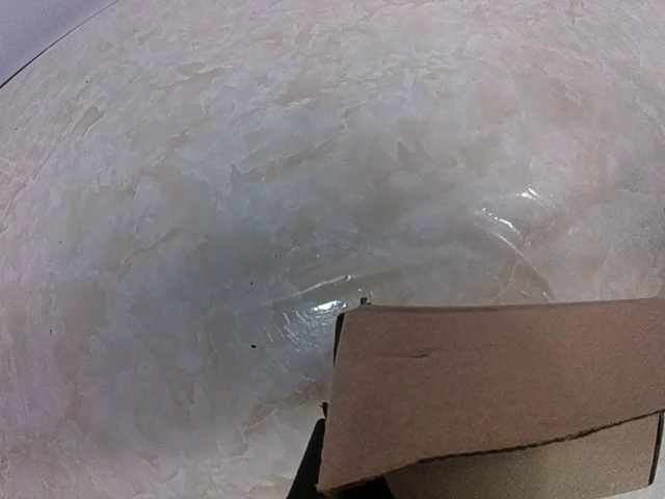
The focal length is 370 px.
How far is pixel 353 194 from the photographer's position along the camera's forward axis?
0.725 ft

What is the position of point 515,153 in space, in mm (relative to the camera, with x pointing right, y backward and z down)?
(119, -214, -63)

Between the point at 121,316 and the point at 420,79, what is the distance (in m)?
0.267

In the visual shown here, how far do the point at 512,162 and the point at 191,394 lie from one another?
25.0cm

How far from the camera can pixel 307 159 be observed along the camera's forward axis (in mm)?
231

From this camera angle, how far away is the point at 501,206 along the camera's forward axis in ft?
0.681

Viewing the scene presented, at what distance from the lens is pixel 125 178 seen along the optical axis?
0.249 metres

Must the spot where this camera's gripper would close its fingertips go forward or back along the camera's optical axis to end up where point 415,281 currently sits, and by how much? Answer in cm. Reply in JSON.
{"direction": "forward", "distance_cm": 11.0}

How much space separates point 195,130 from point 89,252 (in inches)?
4.86

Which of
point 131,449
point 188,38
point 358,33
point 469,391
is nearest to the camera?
point 469,391

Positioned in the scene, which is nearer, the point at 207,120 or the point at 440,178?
the point at 440,178

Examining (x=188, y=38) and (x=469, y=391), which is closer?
(x=469, y=391)

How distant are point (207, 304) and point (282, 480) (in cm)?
11.7

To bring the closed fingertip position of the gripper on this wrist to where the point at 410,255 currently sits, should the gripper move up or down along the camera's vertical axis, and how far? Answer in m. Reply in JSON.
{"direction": "up", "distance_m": 0.048}

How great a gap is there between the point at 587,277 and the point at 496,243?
0.217 ft

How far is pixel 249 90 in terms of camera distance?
251 mm

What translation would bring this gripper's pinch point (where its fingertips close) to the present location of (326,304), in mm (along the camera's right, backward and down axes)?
(-5, -113, -20)

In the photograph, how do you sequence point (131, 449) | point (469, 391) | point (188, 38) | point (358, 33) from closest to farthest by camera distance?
1. point (469, 391)
2. point (131, 449)
3. point (358, 33)
4. point (188, 38)

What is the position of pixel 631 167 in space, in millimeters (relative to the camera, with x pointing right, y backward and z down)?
(216, -201, -60)

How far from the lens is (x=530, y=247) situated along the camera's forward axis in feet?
0.654

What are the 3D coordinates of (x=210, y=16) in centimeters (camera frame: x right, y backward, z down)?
(-11.5, -28.2, -21.9)

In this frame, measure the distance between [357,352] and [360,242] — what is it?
0.442ft

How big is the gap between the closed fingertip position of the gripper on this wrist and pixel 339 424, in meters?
0.036

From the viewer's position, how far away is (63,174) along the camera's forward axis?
0.262 metres

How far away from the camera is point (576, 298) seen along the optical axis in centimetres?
18.8

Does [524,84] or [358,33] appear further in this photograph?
[358,33]

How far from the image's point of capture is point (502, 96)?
22.5cm
